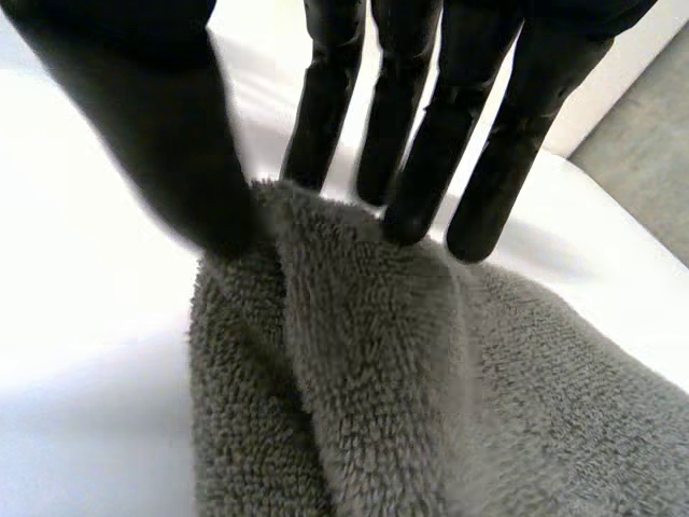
40 inches — is pixel (670, 255) closer than that to the camera?
A. Yes
B. No
A
10 inches — is pixel (688, 127) closer than that to the camera?
A. Yes
B. No
B
16 inches — is pixel (594, 157) closer than that to the camera?
A. Yes
B. No
B
21 inches — is pixel (637, 51) closer than that to the camera?
A. Yes
B. No
B
50 inches — is pixel (657, 228) closer than that to the camera?
A. Yes
B. No
A
